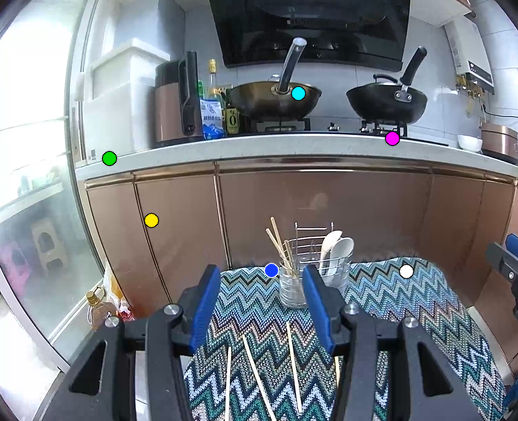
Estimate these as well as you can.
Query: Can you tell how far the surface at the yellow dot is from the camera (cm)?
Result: 56.6 cm
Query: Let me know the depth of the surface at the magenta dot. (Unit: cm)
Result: 40.4 cm
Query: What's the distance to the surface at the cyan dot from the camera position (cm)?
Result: 56.2 cm
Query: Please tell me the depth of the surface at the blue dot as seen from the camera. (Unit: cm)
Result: 54.7 cm
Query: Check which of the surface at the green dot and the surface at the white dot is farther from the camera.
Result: the surface at the green dot
